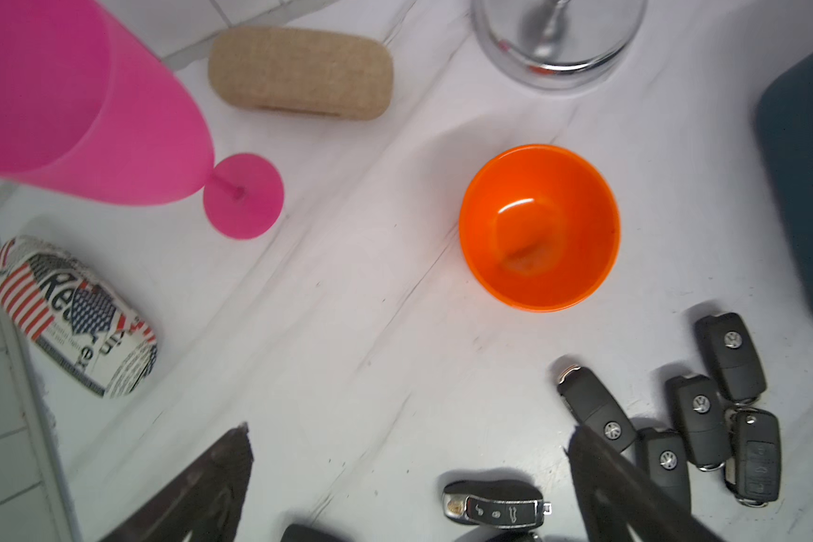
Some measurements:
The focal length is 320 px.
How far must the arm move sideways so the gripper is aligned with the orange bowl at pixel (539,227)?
4.6 in to the right
